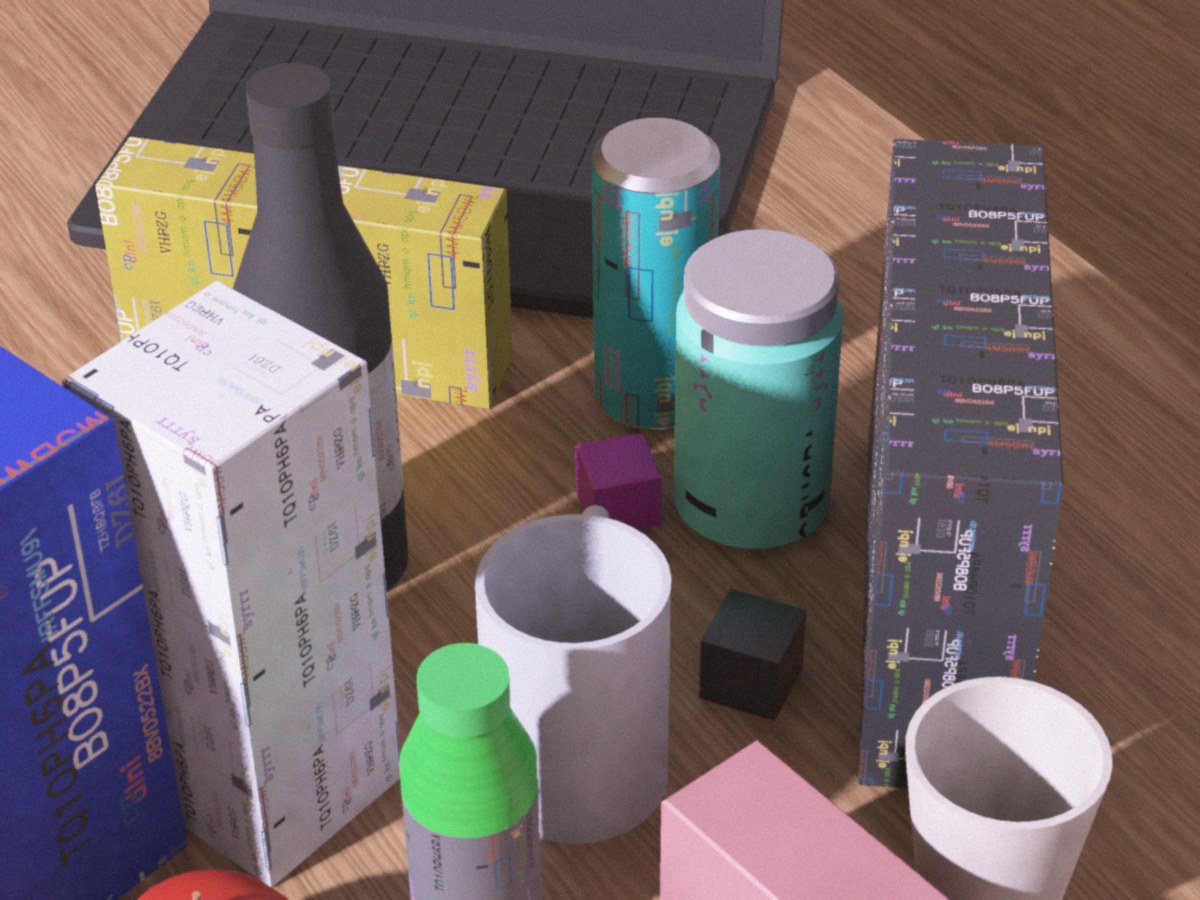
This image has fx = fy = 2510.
Say which is nearer to the lens: the cube near column 752, row 654 or the box near column 257, row 570. Tell me briefly.
The box is in front.
What distance separates the cube near column 752, row 654 from the bottle near column 470, row 784? I need it in centimetres. No need to be exact. Tell me briefly.
roughly 17cm
Depth comparison between the mug near column 588, row 686 and pixel column 202, row 112: which is farther? Tell me briefly.
Looks like pixel column 202, row 112.
How far does the camera sit from the bottle near column 470, row 784? I need it in centimetres. No need to be exact. Tell me briefly.
Its depth is about 82cm.
For the log: distance between the mug near column 588, row 686 and the box near column 257, row 570? I need it in centimetres. No need to be exact. Tell me briefly.
roughly 13cm
If I'm looking through this camera, how far away is pixel column 77, row 880? I need it in centimetres. No need to be exact. Tell me briefly.
About 88cm.
I want to know how far pixel column 735, row 815 is from the camera. I need it in centimetres. No need to be exact. Tell me briefly.
About 85cm from the camera.
Does the gap between the lens and pixel column 1098, row 169 exceed 400cm? True or false?
False.
